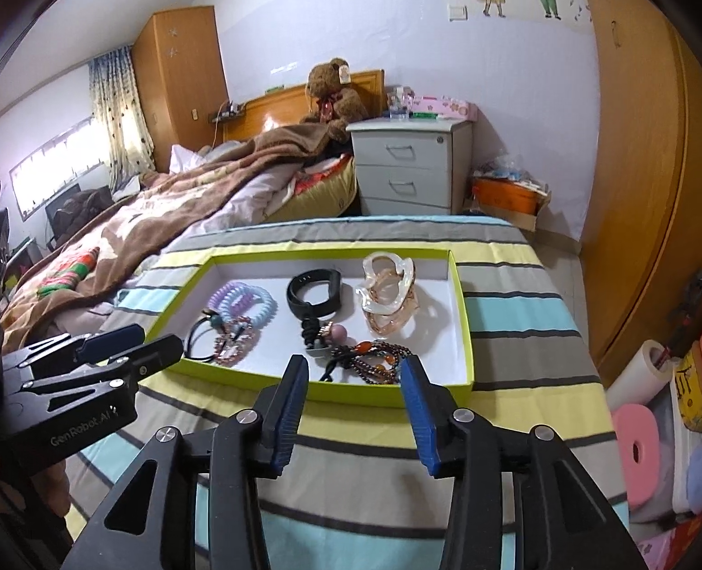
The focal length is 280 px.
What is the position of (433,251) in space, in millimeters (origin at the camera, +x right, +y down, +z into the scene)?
(81, -33, 263)

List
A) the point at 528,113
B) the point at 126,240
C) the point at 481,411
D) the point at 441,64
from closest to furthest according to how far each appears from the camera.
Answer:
the point at 481,411, the point at 126,240, the point at 528,113, the point at 441,64

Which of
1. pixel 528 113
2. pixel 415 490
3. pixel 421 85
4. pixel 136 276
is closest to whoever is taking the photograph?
pixel 415 490

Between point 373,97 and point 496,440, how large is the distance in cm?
147.6

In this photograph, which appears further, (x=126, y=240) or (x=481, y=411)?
(x=126, y=240)

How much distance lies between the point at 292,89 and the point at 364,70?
1.764 feet

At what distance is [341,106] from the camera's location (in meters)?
1.015

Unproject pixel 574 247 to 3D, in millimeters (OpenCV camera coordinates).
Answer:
(1141, -204, 1077)

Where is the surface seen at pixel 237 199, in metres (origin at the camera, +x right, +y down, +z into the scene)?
(-0.327, -0.248, 0.732)

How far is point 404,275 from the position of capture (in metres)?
0.223

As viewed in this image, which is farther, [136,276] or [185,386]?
[136,276]

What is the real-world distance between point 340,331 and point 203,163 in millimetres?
1734

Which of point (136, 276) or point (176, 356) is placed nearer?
point (176, 356)

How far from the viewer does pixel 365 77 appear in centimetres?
112.3

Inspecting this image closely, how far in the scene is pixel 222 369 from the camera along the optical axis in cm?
17.9

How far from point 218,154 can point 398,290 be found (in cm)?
183.6

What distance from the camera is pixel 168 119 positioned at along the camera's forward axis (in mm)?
1533

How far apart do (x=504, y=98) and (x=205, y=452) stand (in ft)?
4.745

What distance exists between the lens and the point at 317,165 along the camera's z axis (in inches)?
41.27

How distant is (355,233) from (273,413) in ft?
1.045

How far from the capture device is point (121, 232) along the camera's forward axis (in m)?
0.797

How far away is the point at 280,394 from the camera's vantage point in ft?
0.287

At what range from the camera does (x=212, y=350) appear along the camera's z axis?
232mm
